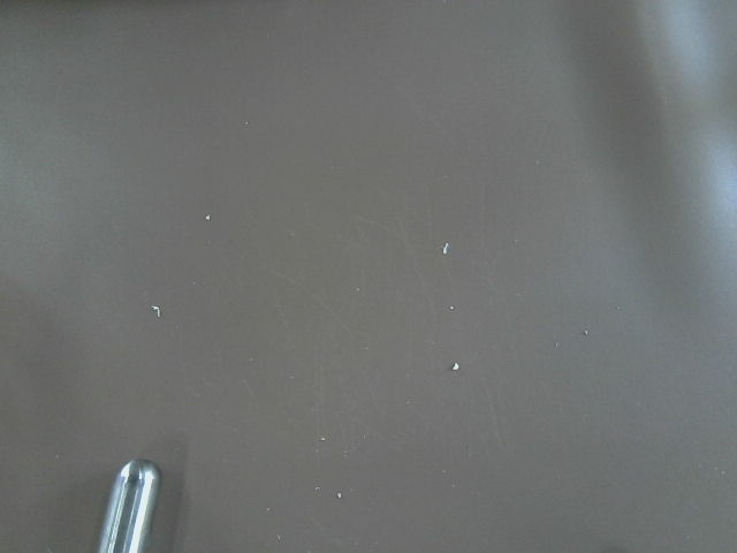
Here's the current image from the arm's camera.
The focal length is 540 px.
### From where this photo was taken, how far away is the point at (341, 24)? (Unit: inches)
It's 14.2 in away.

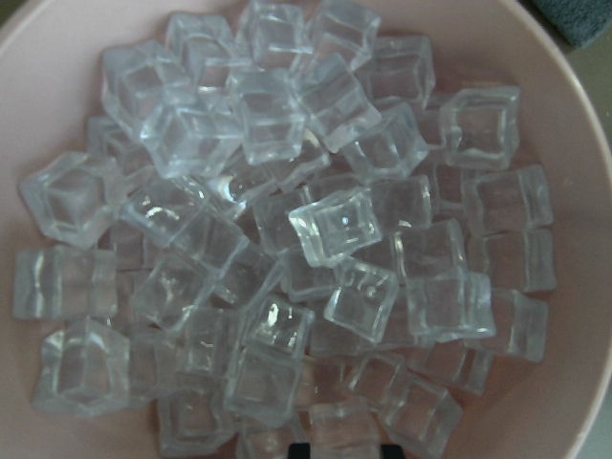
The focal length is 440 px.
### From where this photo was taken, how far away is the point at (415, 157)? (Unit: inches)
It's 6.6 in away.

